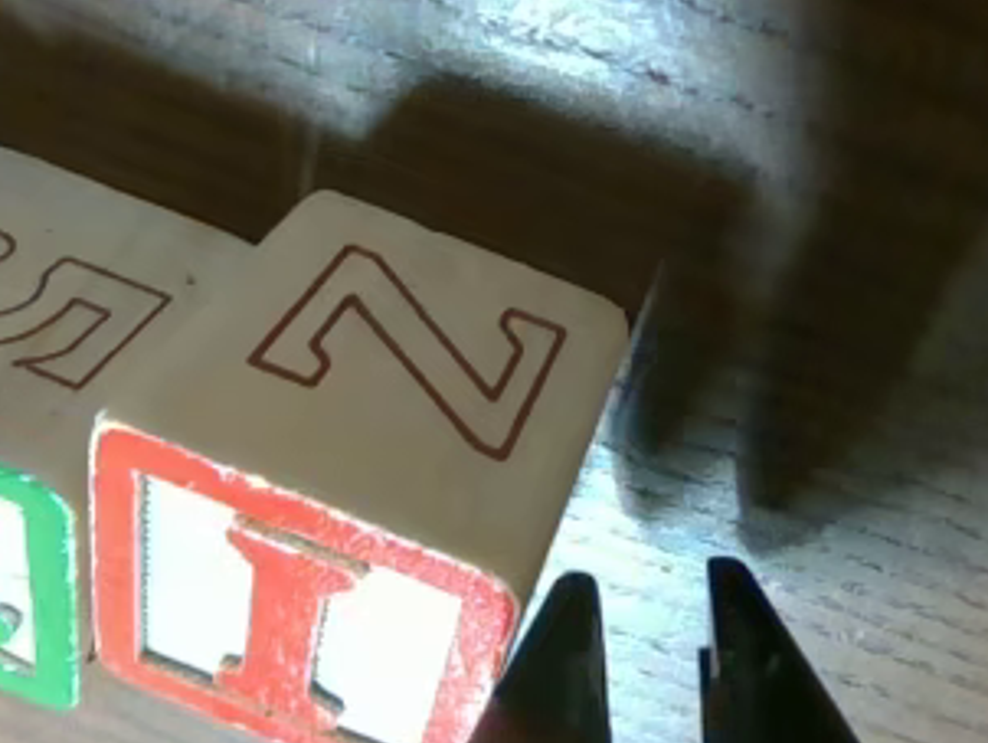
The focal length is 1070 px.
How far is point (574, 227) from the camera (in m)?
0.086
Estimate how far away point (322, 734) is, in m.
0.080
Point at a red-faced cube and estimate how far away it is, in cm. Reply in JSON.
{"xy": [345, 440], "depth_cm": 7.0}
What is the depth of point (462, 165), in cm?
8.6
